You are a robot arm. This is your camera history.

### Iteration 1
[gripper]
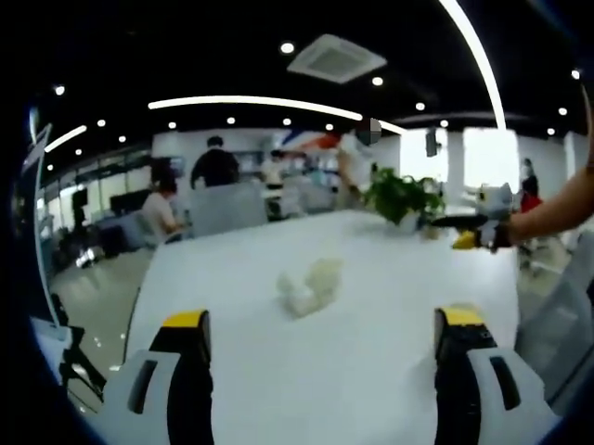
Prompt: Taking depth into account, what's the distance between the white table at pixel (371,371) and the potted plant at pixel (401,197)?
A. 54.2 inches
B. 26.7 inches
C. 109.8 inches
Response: B

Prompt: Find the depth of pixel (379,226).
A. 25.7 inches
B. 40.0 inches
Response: B

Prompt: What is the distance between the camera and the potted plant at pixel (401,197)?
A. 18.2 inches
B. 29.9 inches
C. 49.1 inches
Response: B


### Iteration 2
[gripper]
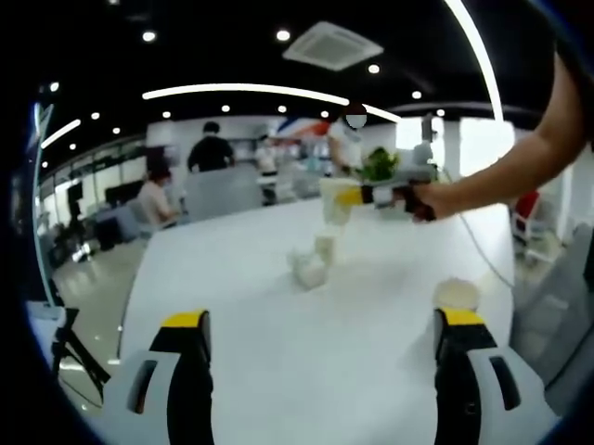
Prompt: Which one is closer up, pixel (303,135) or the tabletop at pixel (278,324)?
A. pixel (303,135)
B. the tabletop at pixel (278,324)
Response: B

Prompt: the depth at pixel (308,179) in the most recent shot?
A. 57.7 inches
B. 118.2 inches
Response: B

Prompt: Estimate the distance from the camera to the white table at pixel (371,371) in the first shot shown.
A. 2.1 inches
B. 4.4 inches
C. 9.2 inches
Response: C

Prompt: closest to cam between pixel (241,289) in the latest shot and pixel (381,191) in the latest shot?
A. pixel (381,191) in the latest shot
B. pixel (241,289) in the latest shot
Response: A

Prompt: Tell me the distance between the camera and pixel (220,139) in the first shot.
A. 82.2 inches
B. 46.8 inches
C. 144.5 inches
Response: A

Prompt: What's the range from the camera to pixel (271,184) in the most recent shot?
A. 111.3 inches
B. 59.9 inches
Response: A

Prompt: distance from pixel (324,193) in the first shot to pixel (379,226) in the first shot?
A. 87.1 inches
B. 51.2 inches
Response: A

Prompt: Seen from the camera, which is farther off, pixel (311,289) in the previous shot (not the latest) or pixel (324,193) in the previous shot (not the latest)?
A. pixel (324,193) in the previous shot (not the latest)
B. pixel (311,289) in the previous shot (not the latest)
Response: A

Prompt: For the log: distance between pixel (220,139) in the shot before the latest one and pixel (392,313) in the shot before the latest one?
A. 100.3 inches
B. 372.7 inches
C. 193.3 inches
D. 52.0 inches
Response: A

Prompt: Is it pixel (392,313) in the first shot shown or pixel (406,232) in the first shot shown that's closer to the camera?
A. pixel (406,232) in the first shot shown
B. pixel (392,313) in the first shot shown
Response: B

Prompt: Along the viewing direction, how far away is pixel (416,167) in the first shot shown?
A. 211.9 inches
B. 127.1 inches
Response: A

